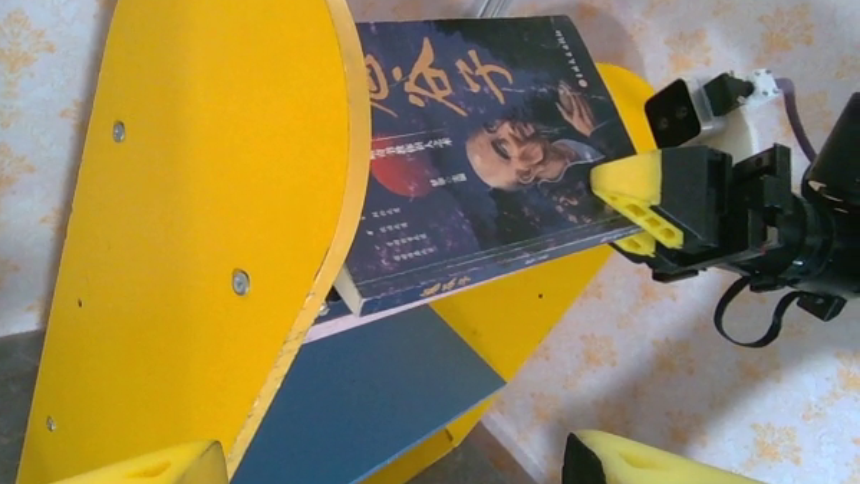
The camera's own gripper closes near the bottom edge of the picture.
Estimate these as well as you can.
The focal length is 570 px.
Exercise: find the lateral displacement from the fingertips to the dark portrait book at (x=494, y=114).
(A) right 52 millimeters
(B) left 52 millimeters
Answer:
(A)
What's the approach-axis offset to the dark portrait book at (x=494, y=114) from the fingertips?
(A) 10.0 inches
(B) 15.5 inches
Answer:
(A)
